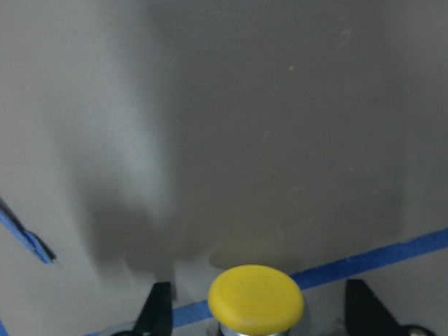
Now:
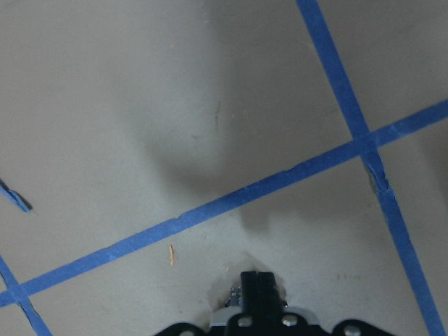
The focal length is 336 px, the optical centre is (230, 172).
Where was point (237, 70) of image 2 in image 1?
[369, 113]
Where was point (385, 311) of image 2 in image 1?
out of view
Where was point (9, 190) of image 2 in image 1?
[25, 232]
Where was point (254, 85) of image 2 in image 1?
[386, 134]
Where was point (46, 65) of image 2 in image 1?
[109, 68]
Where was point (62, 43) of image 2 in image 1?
[138, 41]
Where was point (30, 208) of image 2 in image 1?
[53, 257]
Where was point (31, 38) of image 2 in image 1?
[93, 26]
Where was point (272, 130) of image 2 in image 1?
[396, 193]
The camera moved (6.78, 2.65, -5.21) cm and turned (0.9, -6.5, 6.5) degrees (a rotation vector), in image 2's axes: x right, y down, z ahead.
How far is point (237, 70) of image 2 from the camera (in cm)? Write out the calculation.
Same point in image 1: (369, 113)
Lens distortion: small
Corrected for the turn = (369, 113) rotated by (-0.9, 6.5, -6.5) degrees = (408, 97)
Disparity in x = 408 − 237 = 171 px
Pixels from centre = 408 − 230 = 178 px
Depth = (focal length × move right − pixels from centre × move ahead) / disparity = (336 × 6.78 − 178 × (-5.21)) / 171 = (2278.08 − (-927.38)) / 171 = 3205.46 / 171 = 18.7 cm
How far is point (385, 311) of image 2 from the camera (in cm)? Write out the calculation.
Same point in image 1: out of view, so can't triangulate
Estimated depth ≈ 21.6 cm
